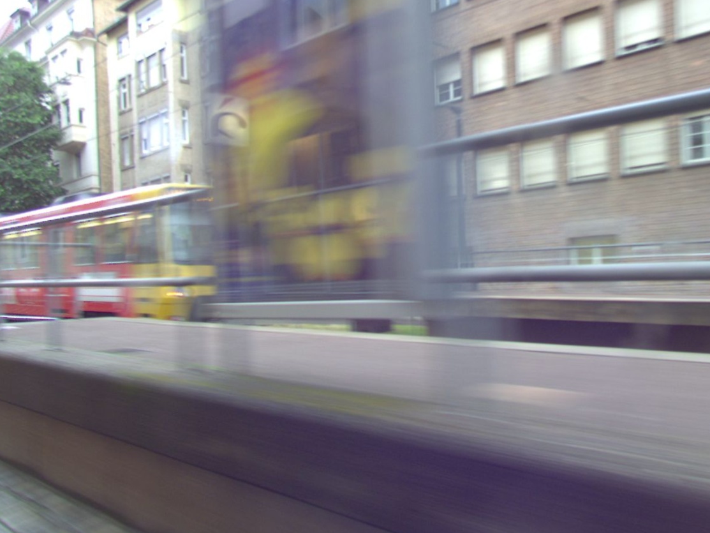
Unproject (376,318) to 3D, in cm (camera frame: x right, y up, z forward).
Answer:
(51, -114, 1449)

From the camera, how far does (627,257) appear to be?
1669 millimetres

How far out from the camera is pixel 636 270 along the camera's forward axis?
1607 millimetres

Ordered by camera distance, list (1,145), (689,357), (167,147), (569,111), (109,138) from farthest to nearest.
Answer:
(109,138) → (1,145) → (167,147) → (689,357) → (569,111)

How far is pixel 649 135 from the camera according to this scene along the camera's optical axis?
65.9 inches

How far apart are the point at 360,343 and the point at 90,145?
36047mm

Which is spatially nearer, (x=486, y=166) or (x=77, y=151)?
(x=486, y=166)

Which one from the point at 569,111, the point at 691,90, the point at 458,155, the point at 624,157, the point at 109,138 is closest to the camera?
the point at 691,90

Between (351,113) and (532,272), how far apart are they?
0.87 metres

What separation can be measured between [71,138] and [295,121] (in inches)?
1789

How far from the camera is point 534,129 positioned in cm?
192

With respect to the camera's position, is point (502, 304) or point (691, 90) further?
point (502, 304)

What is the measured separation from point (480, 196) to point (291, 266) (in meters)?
0.94

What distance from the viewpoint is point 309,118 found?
2542mm

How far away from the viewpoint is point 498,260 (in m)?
2.00

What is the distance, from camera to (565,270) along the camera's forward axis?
1705 millimetres

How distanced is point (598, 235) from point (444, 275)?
0.47 metres

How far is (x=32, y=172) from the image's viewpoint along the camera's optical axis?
131 ft

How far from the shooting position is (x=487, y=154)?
198 centimetres

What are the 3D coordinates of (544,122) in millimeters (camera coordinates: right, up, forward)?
(542, 397, 1777)

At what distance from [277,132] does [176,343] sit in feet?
9.20

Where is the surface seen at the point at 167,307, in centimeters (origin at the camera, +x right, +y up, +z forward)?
(-394, -86, 1388)

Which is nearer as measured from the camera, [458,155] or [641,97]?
[641,97]
